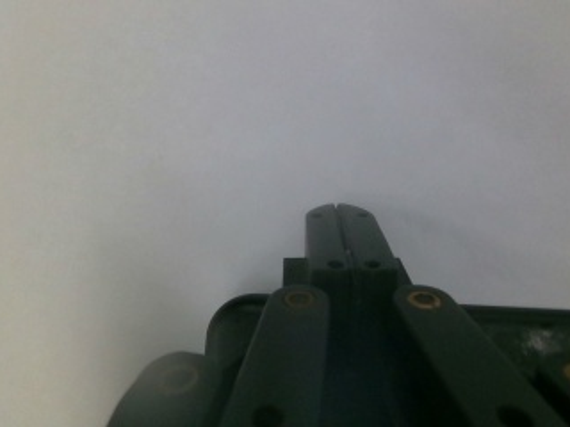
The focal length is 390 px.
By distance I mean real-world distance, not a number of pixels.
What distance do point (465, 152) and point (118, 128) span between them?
0.11 m

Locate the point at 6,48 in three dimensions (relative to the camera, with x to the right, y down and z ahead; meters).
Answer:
(-0.111, -0.066, 0.158)

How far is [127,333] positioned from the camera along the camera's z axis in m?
0.12

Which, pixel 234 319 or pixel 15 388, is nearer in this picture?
pixel 234 319

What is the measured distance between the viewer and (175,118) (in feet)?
0.43

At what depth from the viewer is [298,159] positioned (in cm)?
11.9

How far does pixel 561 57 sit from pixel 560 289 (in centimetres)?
6.5

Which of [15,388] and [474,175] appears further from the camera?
[15,388]

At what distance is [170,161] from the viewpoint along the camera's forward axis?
0.13 meters

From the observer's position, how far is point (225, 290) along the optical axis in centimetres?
11.6

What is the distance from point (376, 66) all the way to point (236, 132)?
0.05 m

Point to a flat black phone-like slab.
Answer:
[549, 347]

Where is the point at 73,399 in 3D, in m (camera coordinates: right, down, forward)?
(-0.065, 0.057, 0.121)

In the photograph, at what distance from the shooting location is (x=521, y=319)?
8.6 centimetres

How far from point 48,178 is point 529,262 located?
15.5cm

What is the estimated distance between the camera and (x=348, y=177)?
11.4 centimetres

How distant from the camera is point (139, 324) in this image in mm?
120

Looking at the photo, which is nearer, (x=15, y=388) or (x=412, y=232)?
(x=412, y=232)
